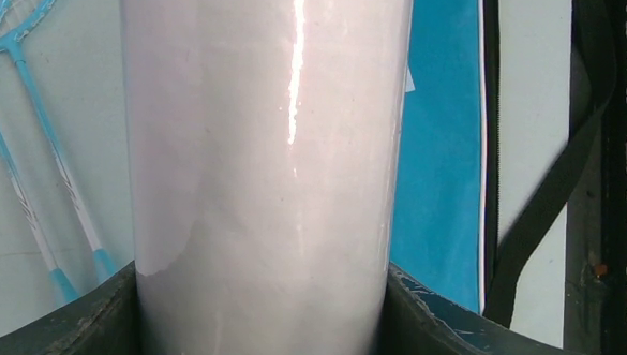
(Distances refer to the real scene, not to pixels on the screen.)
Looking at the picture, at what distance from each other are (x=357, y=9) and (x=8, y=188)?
373mm

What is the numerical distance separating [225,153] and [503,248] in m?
0.267

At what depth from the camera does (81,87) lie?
36.8 centimetres

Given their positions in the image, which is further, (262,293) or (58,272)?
(58,272)

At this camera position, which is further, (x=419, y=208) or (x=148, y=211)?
(x=419, y=208)

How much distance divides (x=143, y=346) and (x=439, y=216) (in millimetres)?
228

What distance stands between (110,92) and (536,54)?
1.049 ft

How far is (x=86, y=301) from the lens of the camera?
97 millimetres

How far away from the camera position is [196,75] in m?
0.082

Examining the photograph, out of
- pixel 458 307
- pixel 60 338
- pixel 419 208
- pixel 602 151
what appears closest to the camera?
pixel 60 338

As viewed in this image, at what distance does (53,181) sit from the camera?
350mm

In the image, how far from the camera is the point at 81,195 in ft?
1.130

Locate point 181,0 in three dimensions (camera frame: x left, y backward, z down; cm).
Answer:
(2.3, -8.0, -3.1)

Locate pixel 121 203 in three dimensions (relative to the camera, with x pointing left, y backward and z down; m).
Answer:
(0.148, -0.341, 0.020)

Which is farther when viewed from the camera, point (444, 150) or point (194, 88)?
point (444, 150)

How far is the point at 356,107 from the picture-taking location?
8.9cm

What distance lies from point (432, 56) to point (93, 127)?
262mm

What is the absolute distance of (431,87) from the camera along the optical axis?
327 mm

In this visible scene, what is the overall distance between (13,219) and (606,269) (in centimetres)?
43.1

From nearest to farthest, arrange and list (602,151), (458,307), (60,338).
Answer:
(60,338)
(458,307)
(602,151)

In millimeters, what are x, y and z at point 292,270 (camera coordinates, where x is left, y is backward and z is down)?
(4, -89, 18)

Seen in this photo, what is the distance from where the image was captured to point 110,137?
1.164ft

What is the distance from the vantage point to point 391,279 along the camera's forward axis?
0.119 m
